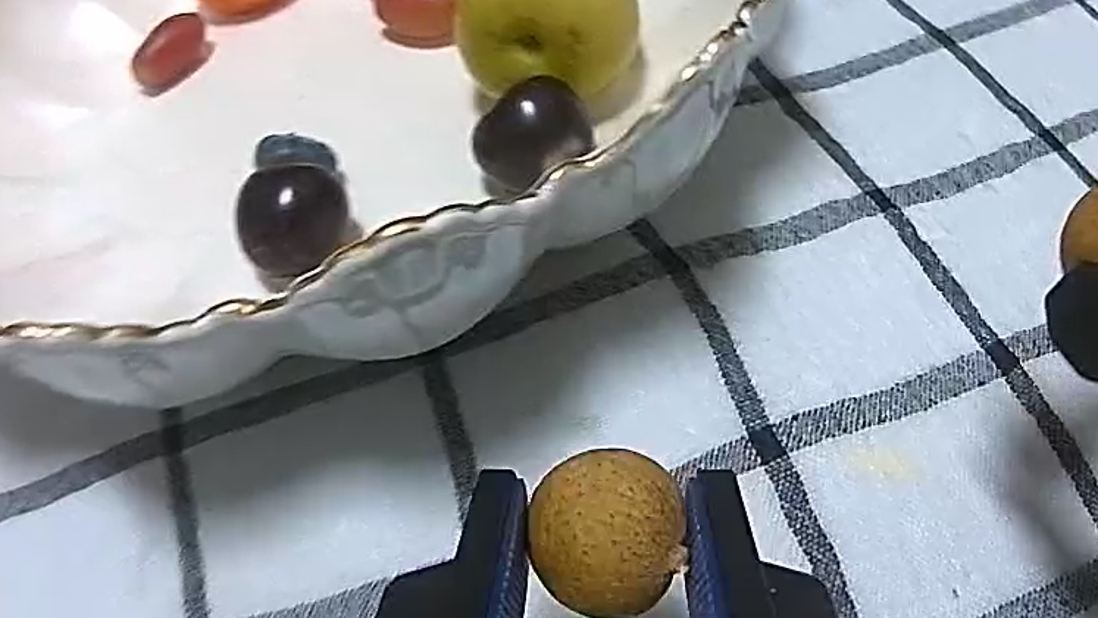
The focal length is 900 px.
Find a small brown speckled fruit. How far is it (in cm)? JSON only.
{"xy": [601, 527], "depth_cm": 11.1}
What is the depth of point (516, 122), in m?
0.207
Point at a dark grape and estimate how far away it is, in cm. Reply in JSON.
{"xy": [537, 122], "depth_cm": 20.7}
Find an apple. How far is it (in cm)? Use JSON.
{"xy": [544, 2], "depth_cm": 21.3}
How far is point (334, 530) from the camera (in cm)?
17.3
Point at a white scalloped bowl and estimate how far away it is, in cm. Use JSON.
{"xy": [30, 208], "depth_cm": 22.6}
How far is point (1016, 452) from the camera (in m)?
0.172
